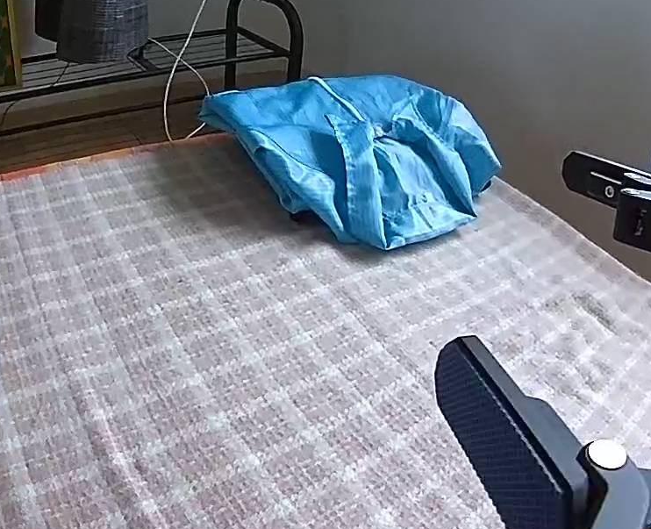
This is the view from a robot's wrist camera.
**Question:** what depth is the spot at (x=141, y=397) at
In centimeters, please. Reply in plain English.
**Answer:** From where the picture was taken, the spot at (x=141, y=397) is about 39.0 centimetres away.

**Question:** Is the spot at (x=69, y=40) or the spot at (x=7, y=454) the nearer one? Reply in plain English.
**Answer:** Between the spot at (x=69, y=40) and the spot at (x=7, y=454), the lens is nearest to the spot at (x=7, y=454).

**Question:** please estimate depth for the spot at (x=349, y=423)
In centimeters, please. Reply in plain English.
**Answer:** Along the camera's viewing axis, the spot at (x=349, y=423) is 40.9 centimetres out.

